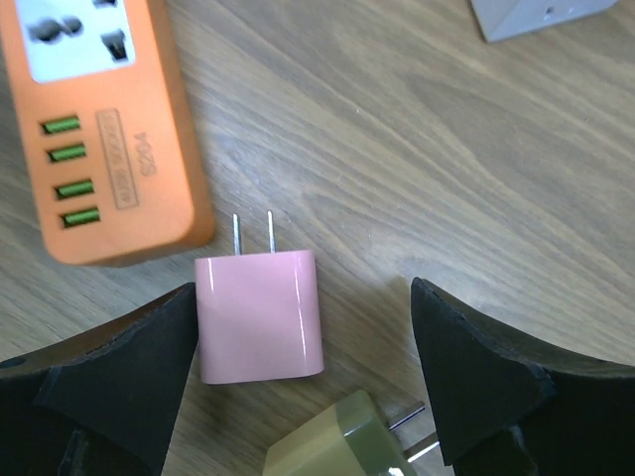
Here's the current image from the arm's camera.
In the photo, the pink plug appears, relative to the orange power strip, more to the right.
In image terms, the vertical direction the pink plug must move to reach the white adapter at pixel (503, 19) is up.
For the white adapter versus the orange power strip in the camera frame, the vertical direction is up.
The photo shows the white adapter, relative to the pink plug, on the right.
